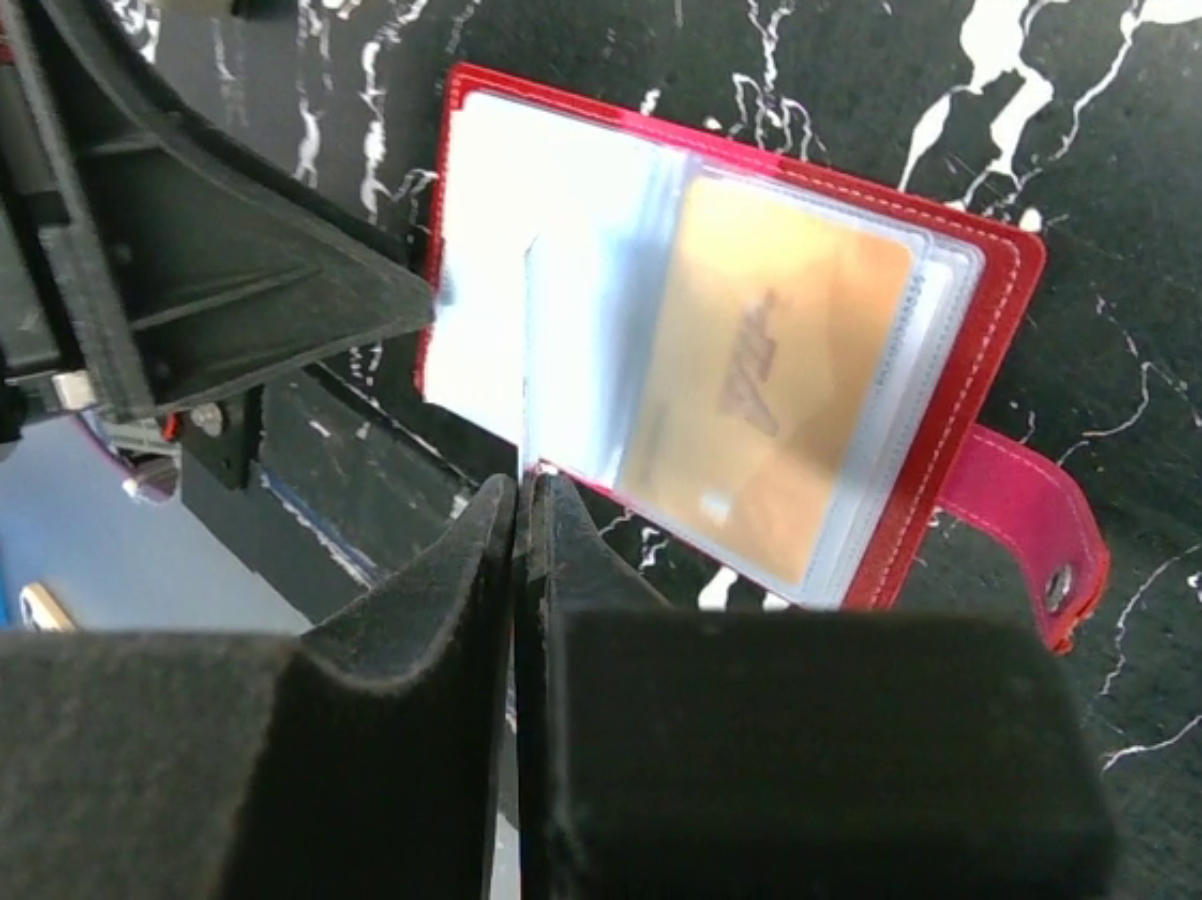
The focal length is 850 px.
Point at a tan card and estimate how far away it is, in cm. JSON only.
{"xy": [783, 294], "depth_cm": 18.7}
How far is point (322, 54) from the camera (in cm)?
27.3
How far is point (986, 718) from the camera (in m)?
0.03
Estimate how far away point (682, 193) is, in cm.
19.7
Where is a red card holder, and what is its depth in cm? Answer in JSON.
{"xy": [1016, 256], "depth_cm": 16.2}
